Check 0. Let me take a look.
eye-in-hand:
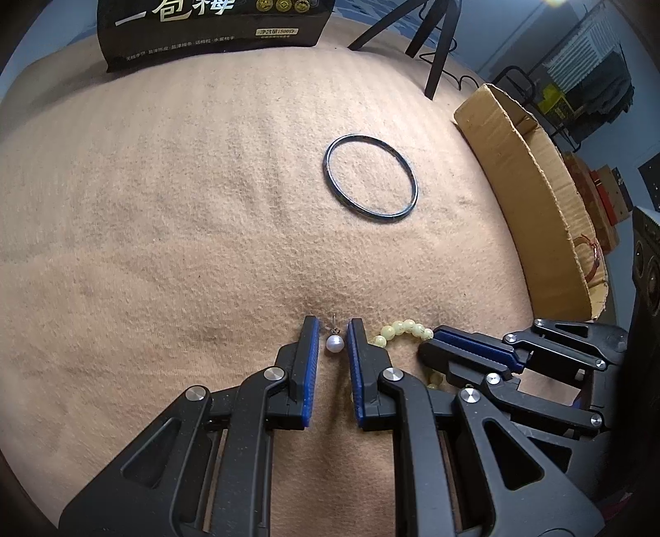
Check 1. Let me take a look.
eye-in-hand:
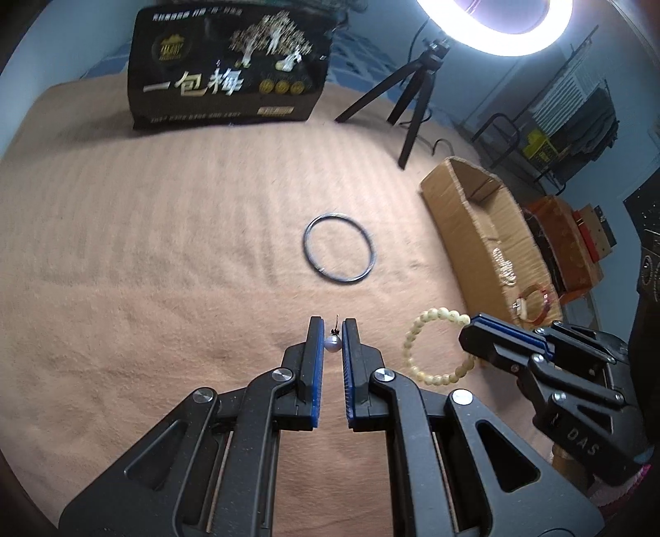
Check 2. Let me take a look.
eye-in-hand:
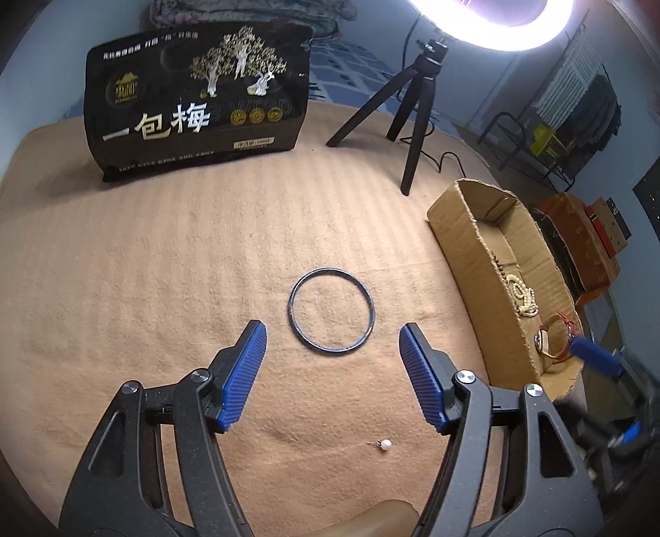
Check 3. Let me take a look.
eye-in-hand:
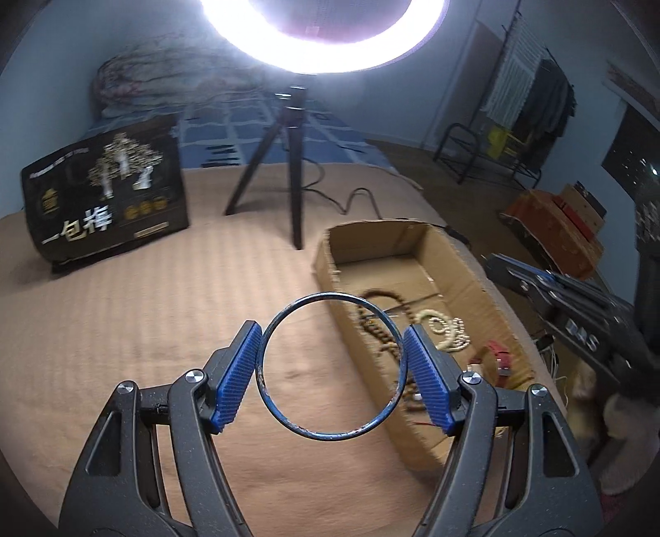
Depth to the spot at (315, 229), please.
36.8 centimeters.
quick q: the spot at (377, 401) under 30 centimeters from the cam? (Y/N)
Y.
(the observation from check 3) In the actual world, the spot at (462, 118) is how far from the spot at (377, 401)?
240.8 centimeters.
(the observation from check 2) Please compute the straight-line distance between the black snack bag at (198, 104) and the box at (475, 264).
30.8 centimeters.
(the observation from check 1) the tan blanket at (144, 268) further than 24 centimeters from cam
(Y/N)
N.
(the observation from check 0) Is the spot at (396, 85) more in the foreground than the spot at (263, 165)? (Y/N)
N.
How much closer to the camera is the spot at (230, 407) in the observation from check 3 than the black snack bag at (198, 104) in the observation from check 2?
11.3 centimeters.
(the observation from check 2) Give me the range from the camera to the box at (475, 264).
21.7 centimeters.
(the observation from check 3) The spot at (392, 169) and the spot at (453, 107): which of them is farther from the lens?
The spot at (453, 107).
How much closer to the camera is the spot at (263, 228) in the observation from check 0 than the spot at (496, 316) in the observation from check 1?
8.8 centimeters.
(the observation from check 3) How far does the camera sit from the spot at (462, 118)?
179.8 centimeters.
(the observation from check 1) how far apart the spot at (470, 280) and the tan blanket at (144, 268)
31.3 centimeters.
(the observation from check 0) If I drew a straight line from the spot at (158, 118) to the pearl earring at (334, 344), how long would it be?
18.6 centimeters.
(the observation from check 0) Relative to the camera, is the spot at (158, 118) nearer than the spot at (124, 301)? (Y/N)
N.
